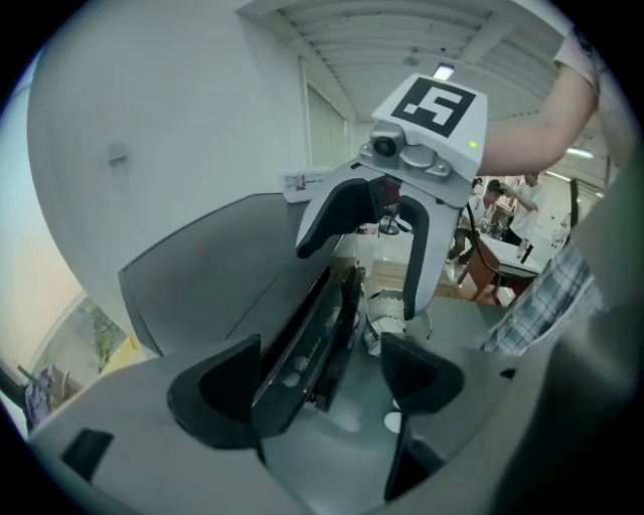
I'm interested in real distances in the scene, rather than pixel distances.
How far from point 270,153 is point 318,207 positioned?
1485 millimetres

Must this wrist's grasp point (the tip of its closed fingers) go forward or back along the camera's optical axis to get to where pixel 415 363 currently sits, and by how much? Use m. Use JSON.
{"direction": "back", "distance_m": 0.057}

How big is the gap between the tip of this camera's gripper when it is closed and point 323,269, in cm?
9.3

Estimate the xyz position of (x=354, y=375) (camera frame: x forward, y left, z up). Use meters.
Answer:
(0.757, -0.204, -0.667)

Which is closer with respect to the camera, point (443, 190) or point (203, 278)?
point (443, 190)

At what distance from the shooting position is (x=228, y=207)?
0.491 metres

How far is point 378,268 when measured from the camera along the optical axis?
1.727 metres

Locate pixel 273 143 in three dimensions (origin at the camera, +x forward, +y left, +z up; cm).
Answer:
(117.8, 43.4, 111.0)

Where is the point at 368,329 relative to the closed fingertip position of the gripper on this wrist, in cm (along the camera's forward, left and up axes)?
(66.7, -26.2, -31.9)

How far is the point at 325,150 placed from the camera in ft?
9.257

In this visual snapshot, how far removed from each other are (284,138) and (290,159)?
24.2 centimetres

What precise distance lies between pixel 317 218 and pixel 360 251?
48.30 inches

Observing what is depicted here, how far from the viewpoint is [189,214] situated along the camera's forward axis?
2.245 ft

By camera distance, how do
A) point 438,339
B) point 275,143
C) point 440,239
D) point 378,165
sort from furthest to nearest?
1. point 275,143
2. point 438,339
3. point 378,165
4. point 440,239

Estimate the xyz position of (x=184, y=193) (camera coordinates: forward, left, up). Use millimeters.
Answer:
(622, 731, 371)

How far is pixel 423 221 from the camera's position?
111 mm

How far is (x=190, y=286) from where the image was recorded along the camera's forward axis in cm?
17.8

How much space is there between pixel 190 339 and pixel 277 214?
32.2 cm

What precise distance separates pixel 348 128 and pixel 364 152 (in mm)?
5809

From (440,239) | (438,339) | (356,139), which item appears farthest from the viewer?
(356,139)

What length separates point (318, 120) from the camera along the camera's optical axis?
86.67 inches

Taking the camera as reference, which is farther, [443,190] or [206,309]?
[206,309]

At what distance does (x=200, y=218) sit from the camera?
17.36 inches

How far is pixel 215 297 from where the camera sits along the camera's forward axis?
0.161 metres

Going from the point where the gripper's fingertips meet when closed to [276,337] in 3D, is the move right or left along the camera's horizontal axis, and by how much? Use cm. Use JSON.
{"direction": "left", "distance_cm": 4.6}

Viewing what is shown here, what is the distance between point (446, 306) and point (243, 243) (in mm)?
1576

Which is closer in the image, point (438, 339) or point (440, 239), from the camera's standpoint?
point (440, 239)
